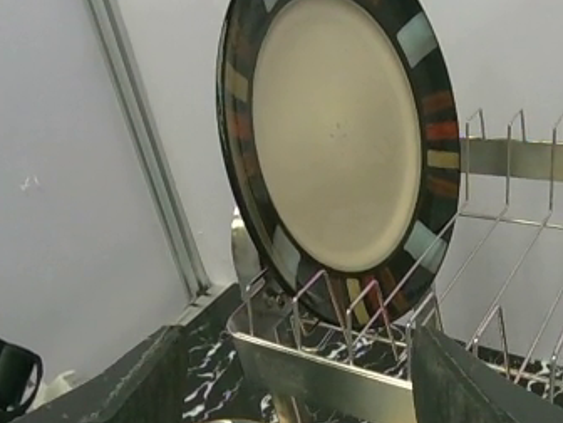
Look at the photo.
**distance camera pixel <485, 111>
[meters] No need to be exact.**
0.65

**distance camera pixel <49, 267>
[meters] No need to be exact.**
0.89

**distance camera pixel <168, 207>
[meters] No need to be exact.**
1.02

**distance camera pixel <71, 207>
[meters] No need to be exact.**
0.90

